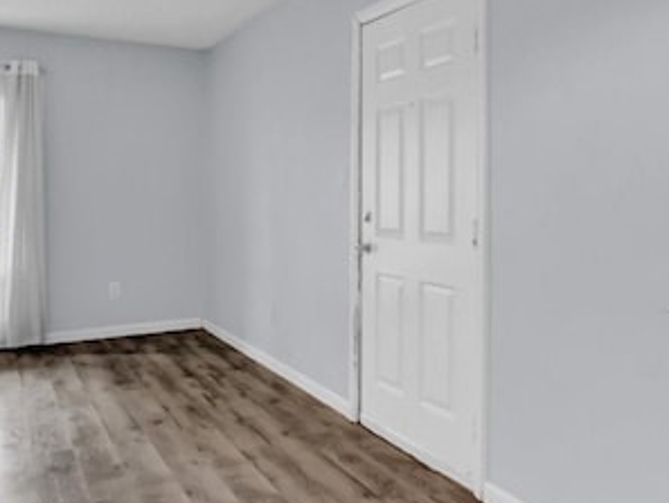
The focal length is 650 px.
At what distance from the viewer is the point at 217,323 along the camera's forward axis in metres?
5.76

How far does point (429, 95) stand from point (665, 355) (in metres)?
1.55

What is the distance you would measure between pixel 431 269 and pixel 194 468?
140 centimetres

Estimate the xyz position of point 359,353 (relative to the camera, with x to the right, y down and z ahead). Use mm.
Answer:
(145, 539, 3578)

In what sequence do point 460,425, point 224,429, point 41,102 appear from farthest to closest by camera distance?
point 41,102 > point 224,429 > point 460,425

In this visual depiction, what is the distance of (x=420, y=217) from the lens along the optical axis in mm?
3053

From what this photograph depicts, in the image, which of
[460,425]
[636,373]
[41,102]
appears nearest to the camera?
[636,373]

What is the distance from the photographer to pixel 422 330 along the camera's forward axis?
3.08m

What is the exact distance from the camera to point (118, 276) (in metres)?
5.75

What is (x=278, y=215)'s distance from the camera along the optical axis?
4538 millimetres

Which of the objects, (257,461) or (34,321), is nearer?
(257,461)

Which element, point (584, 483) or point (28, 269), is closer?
point (584, 483)

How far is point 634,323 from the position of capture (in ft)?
6.58

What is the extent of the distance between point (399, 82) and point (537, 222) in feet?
3.75

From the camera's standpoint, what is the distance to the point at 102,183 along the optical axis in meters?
5.63

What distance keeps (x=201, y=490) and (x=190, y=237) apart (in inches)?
133

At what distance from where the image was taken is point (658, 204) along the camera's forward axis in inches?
74.9

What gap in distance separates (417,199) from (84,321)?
367 centimetres

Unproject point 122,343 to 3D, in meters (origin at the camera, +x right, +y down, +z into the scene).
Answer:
(-1.70, 0.73, 5.51)

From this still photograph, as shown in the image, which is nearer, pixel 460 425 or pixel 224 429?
pixel 460 425

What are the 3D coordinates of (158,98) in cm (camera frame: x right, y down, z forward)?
(-152, -135, 576)

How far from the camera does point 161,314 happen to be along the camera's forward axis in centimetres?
593

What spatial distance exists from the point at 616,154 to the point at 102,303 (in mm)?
4704
